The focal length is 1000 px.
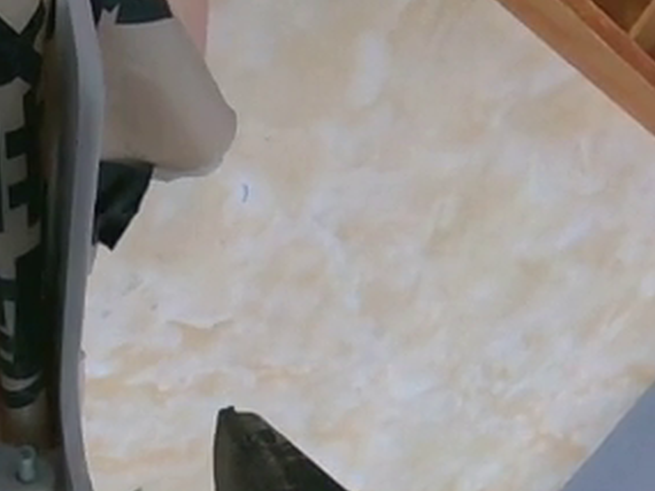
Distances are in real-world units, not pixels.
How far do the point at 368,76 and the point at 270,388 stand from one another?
0.129 meters

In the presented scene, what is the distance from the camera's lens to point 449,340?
17.52 inches

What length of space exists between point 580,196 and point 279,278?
0.145 meters

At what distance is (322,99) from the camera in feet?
1.108

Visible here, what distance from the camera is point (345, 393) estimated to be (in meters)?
0.423

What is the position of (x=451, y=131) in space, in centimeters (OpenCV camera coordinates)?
(4.3, -4.1, 38.0)

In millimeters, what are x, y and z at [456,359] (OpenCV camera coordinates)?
(54, 50, 454)

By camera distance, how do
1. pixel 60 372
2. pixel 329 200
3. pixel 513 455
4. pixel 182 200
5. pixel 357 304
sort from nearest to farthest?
pixel 60 372 < pixel 182 200 < pixel 329 200 < pixel 357 304 < pixel 513 455

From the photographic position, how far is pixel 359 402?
432 mm

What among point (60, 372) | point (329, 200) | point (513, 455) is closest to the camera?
point (60, 372)

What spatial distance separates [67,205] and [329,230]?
0.272 metres

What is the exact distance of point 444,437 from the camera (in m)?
0.480

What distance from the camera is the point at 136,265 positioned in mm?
326

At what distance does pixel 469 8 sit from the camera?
0.355 m

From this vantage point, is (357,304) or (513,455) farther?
(513,455)

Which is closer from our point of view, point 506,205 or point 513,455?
point 506,205

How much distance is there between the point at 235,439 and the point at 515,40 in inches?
10.79

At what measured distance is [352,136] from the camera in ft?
1.160

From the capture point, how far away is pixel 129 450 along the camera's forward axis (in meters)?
0.368

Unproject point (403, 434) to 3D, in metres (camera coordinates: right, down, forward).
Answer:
(0.032, 0.086, 0.463)

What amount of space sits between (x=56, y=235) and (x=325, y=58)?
0.237m

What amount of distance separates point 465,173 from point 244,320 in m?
0.101
